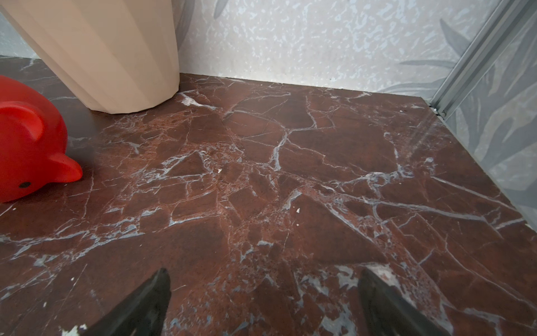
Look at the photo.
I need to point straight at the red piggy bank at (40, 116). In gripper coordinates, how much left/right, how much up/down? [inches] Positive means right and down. [-7.7, -2.1]
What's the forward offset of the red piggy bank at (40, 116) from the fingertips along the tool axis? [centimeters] 10.2
